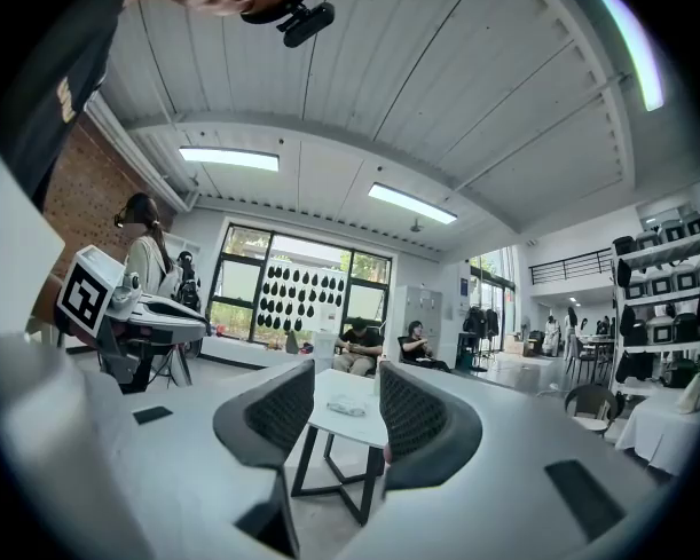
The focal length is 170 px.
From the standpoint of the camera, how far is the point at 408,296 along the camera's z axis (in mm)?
3149

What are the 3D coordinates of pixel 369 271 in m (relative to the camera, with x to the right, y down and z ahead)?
(0.438, -0.181, 3.860)

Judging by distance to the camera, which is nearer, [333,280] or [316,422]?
[316,422]

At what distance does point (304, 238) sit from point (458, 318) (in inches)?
167.20

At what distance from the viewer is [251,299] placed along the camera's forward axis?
3076 millimetres

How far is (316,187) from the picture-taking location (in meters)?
2.34

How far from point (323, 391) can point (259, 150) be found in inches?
99.41

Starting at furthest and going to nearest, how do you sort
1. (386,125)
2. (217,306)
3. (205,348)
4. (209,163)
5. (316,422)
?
(217,306) > (205,348) > (209,163) > (386,125) > (316,422)

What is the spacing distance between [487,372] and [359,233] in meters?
4.04

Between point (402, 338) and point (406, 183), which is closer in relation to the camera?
point (406, 183)

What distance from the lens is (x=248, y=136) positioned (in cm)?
144.6

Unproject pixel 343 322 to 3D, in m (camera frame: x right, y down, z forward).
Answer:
(-0.141, 0.874, 3.495)

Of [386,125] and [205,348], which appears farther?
[205,348]

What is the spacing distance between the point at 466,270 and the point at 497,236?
2.01 metres

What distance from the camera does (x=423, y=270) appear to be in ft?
12.76

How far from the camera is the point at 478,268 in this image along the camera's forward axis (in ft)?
14.85

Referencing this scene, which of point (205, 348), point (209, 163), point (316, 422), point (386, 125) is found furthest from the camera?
point (205, 348)

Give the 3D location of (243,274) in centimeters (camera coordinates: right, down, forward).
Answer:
(-210.1, -11.2, 309.9)

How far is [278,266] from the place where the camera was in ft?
10.81

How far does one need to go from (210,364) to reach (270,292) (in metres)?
1.69

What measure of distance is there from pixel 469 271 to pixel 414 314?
8.732 ft

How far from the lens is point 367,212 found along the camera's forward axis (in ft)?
9.34

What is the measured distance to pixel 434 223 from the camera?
2.82 metres
